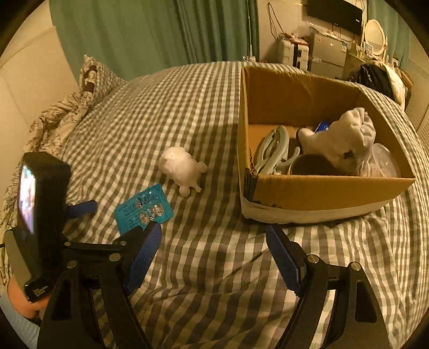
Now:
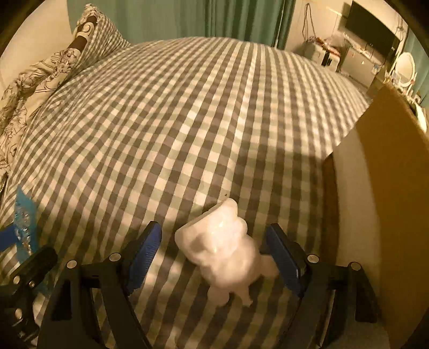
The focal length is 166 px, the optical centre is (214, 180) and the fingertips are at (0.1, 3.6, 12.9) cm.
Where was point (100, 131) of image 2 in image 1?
[122, 138]
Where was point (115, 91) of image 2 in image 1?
[126, 116]
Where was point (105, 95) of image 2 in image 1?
[120, 119]
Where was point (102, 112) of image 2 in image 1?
[120, 129]
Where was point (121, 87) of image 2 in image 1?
[129, 113]
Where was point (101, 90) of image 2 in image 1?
[116, 117]
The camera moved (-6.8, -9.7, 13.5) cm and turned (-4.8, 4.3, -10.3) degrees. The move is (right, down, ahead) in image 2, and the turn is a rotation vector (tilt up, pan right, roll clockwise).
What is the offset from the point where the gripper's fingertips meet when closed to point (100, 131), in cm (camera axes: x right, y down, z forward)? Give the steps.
Same point in image 1: (122, 138)
Lens distortion: too large to triangulate
Estimated depth ≈ 16.0 cm
Right of the camera ≈ -13.8 cm
Down from the camera ≈ -5.9 cm
Offset = (right, down, depth) - fingertips = (-13.8, -5.9, 16.0) - (0.1, 3.6, 12.9) = (-13.9, -9.5, 3.1) cm
Would the fingertips close on that exact spot? no
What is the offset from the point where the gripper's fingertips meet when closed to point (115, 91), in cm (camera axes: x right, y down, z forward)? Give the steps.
Same point in image 1: (126, 116)
Lens distortion: too large to triangulate
Estimated depth ≈ 19.1 cm
Right of the camera ≈ -14.8 cm
Down from the camera ≈ -13.3 cm
Offset = (right, down, depth) - fingertips = (-14.8, -13.3, 19.1) - (0.1, 3.6, 12.9) = (-14.9, -16.9, 6.2) cm
Would the fingertips close on that exact spot? no
